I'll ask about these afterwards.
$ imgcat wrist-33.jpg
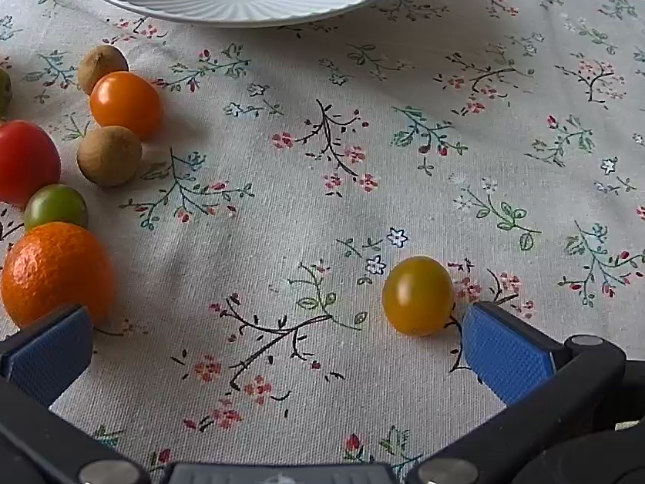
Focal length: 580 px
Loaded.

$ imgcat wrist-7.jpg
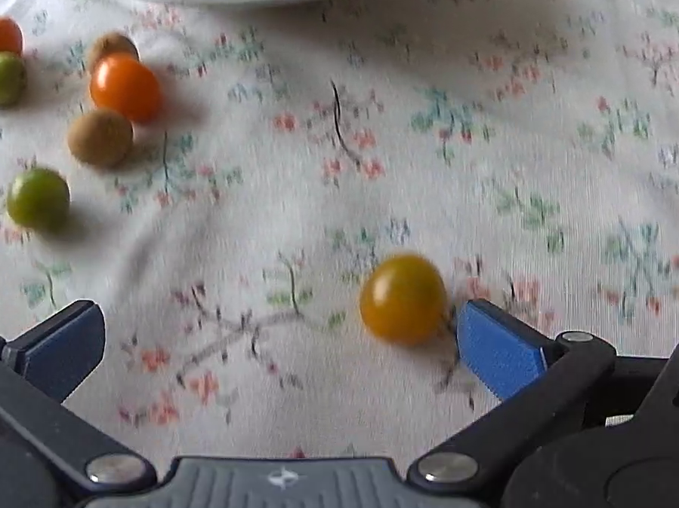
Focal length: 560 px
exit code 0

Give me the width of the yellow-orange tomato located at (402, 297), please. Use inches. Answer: 1
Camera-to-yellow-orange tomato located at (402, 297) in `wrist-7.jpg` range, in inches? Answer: 7
